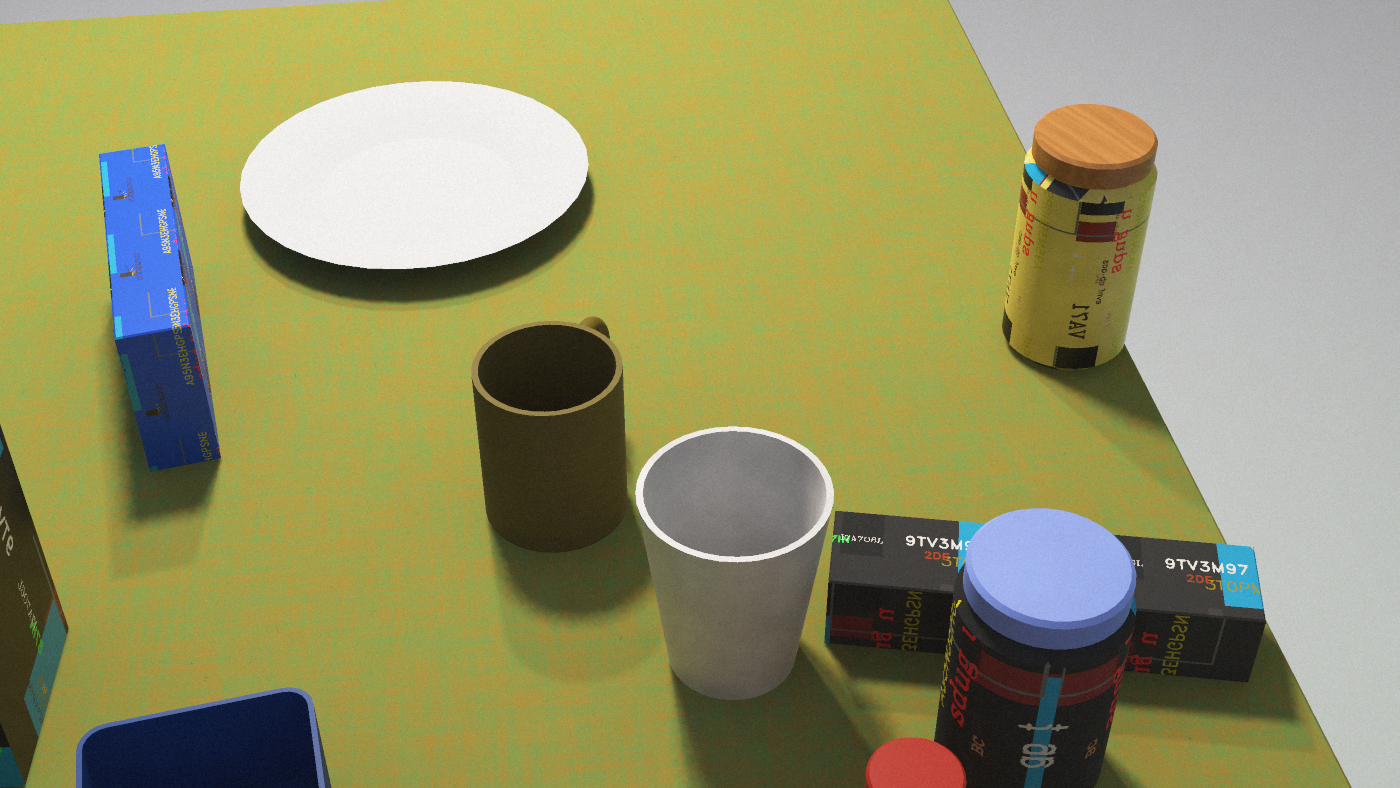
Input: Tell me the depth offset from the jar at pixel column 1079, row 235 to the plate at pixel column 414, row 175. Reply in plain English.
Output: The plate at pixel column 414, row 175 sits 20.3cm further back.
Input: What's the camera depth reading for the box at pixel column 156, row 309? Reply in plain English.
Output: Around 85.0cm.
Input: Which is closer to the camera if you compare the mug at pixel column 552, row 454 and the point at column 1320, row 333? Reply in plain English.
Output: The mug at pixel column 552, row 454, it seems.
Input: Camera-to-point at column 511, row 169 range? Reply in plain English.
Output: Depth: 109.5cm.
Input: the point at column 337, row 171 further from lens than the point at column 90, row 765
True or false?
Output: True
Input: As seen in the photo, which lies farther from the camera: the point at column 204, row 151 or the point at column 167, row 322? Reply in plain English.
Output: The point at column 204, row 151.
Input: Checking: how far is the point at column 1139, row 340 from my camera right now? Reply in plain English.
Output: I'd say 218.9cm.
